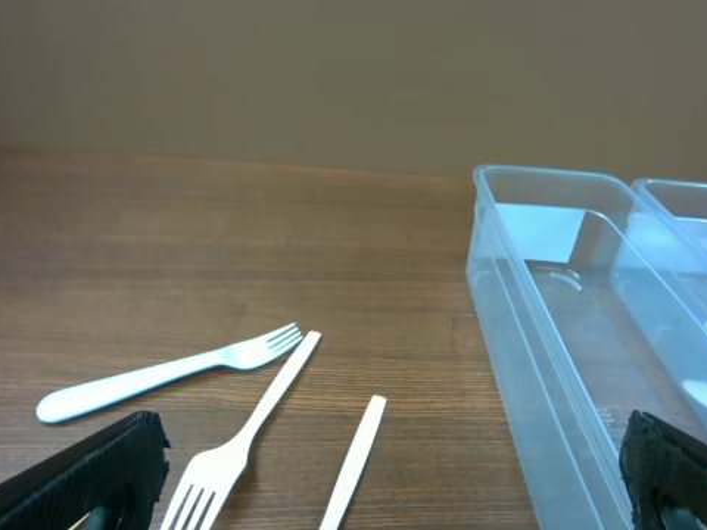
Q: how much left or right till im lined up with the container at pixel [611, 343]
A: Right by 173 mm.
Q: The fork handle at pixel [78, 399] closer than 200 mm to the fingertips? Answer yes or no.
A: No.
Q: Still short of the container at pixel [611, 343] after the jaws advance 480 mm straight ahead? Answer yes or no.
A: No.
